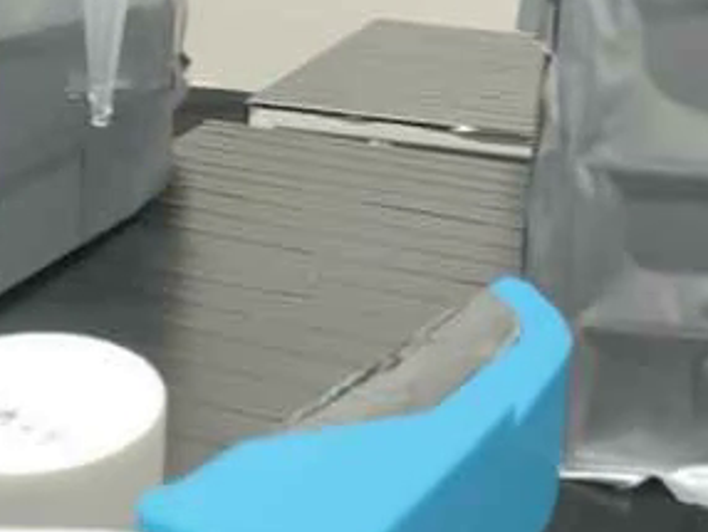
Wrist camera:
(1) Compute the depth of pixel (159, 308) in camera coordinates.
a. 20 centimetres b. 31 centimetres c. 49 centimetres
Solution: b
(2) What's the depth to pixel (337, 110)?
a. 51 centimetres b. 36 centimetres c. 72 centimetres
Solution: a
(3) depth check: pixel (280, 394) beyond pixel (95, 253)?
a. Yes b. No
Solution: b
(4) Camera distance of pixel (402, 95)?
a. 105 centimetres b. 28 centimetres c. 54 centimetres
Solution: c
